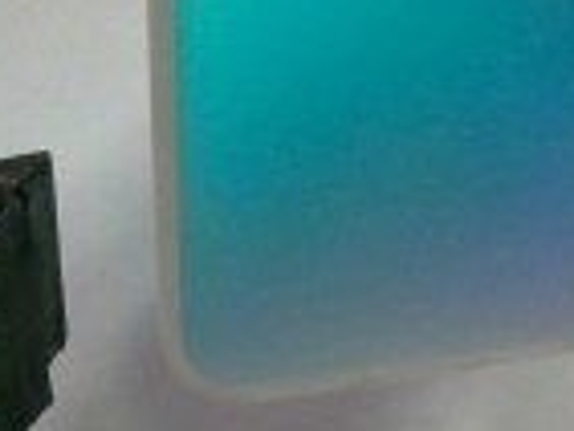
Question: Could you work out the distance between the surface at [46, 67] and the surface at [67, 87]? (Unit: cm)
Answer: approx 1.2 cm

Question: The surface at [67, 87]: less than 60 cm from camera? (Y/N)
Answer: Y.

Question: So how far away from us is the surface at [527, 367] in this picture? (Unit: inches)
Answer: 8.5 in from the camera.

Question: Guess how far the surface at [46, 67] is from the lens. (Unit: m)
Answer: Roughly 0.286 m.

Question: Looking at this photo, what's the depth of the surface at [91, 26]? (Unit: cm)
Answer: About 29.7 cm.

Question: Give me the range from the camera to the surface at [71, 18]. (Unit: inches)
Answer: About 11.8 in.

